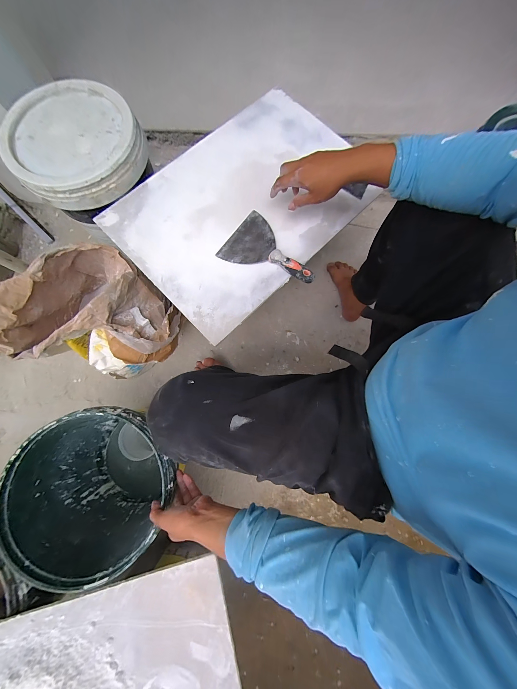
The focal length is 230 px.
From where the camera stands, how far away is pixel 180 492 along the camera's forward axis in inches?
18.72

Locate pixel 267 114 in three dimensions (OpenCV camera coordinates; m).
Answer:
(0.023, -0.609, 0.600)

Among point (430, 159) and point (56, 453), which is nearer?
point (430, 159)

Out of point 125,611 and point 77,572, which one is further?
point 77,572

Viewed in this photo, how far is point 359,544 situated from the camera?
0.931ft

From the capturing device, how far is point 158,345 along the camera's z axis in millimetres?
555

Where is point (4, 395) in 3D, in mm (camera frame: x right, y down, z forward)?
(-896, 181, 801)

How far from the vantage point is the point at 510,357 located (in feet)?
0.625

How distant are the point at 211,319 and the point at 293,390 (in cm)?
24.1

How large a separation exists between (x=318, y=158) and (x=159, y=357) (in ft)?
1.789

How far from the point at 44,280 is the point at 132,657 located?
0.743 metres

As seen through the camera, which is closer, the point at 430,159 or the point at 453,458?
the point at 453,458

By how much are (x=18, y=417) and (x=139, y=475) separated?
476mm

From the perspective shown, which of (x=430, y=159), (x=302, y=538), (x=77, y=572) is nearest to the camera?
(x=302, y=538)

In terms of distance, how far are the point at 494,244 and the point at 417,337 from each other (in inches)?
9.05

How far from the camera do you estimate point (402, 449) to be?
0.279m

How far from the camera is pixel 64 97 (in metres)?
0.544

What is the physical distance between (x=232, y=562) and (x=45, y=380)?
88.1 cm

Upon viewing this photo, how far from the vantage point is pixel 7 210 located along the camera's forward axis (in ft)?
2.760

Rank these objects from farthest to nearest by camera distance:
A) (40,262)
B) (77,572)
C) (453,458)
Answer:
1. (40,262)
2. (77,572)
3. (453,458)

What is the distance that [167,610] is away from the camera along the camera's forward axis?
389mm

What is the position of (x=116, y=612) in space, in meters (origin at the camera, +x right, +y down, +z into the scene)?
(-0.245, 0.462, 0.390)

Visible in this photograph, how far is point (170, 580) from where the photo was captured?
400 millimetres
